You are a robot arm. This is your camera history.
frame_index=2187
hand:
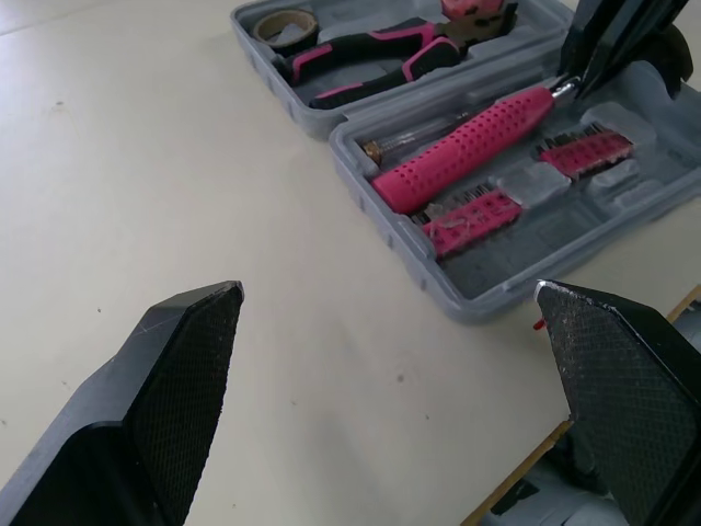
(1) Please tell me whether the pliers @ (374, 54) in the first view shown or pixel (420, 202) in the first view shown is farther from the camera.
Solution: pliers @ (374, 54) in the first view shown
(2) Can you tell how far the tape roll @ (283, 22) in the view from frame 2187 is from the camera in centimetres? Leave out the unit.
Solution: 27.7
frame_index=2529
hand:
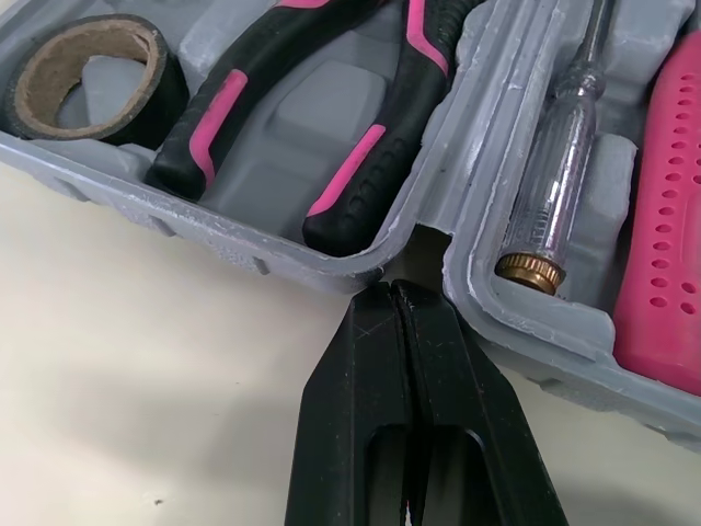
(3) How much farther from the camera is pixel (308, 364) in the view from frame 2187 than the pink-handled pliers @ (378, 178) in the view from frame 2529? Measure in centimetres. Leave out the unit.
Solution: 8.6
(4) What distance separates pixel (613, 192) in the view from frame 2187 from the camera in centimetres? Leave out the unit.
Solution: 20.8
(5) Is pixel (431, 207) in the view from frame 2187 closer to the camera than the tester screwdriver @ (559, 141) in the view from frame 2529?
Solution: no
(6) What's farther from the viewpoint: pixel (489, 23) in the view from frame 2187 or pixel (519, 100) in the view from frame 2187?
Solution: pixel (489, 23) in the view from frame 2187
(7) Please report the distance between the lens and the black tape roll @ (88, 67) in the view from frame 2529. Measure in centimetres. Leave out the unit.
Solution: 11.5
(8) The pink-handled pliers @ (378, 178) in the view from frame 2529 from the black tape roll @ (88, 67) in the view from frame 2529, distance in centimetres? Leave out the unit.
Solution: 8.9
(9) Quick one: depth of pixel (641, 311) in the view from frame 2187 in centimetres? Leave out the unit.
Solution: 7.4
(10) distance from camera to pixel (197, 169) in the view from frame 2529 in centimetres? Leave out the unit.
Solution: 9.5
